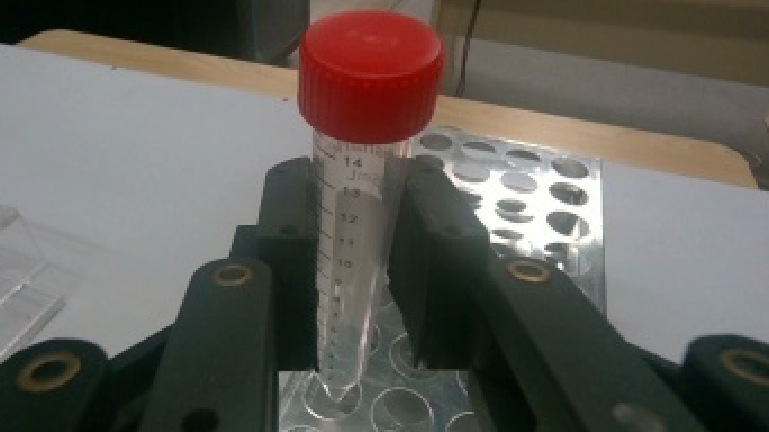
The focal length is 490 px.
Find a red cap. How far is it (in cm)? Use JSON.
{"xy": [372, 52], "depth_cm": 6.1}
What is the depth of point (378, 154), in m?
0.067
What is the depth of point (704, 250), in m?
0.315
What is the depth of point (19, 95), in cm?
46.9
